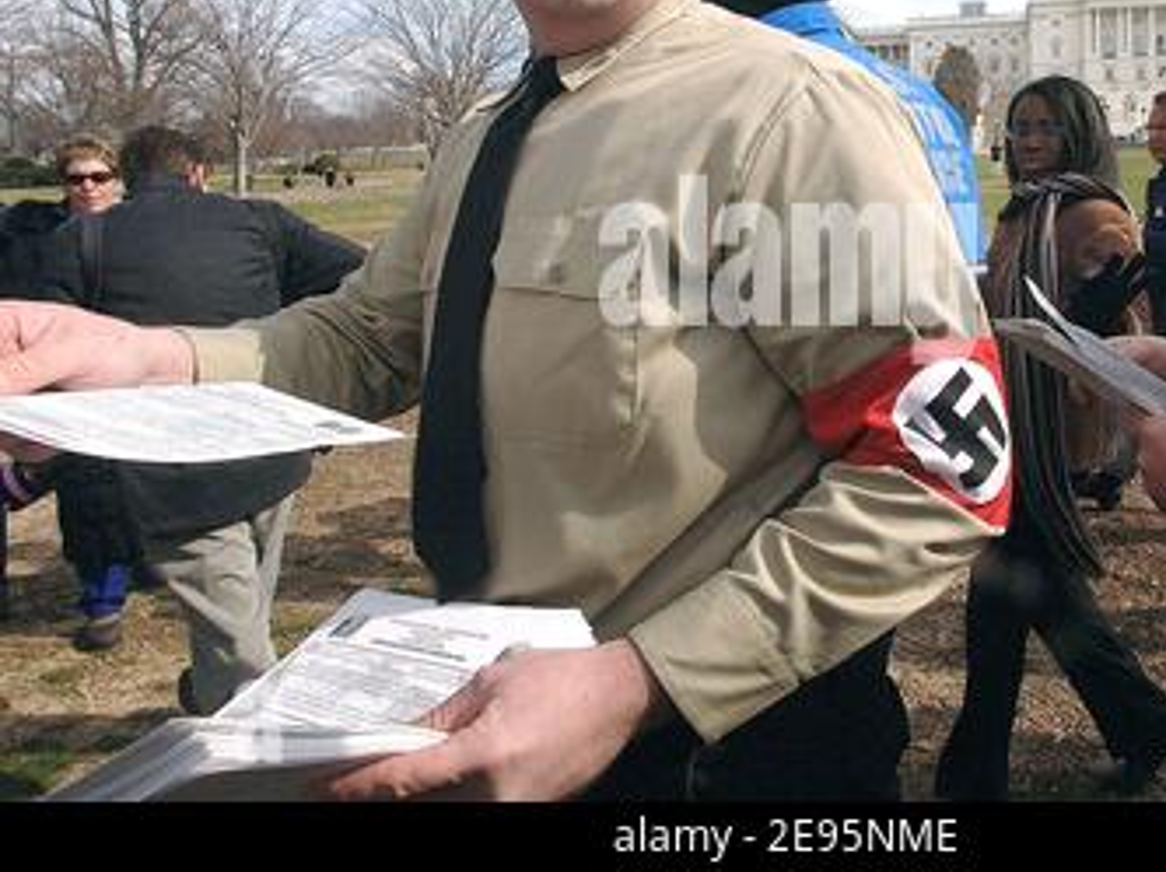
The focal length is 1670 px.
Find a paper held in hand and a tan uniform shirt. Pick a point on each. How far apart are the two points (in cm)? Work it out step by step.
Paper held in hand: pixel (330, 702), depth ≈ 103.2 cm
Tan uniform shirt: pixel (663, 397), depth ≈ 114.8 cm
Offset across the image ≈ 26.8 cm
Depth offset = 114.8 − 103.2 = 11.6 cm
Total distance = √(offset across the image² + depth offset²) = √(26.8² + 11.6²) = 29.2 cm
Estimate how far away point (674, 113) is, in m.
1.199
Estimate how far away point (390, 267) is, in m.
1.417
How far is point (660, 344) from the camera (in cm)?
115.3
